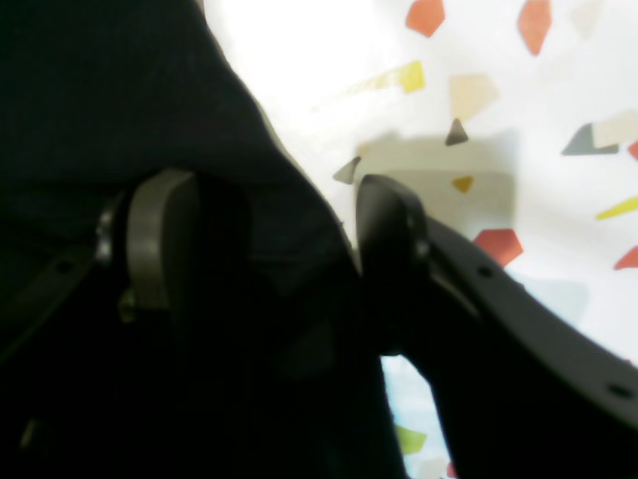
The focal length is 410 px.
From this vantage point, how far off is the spot at (x=511, y=144)?

about 11.0 centimetres

Can you tell how far the spot at (x=412, y=129) is from the camera?

about 11.0 centimetres

Estimate the distance between the camera and the spot at (x=90, y=57).

about 9.7 centimetres

Identify the one closer to the camera: the spot at (x=616, y=25) or the spot at (x=33, y=300).

the spot at (x=33, y=300)

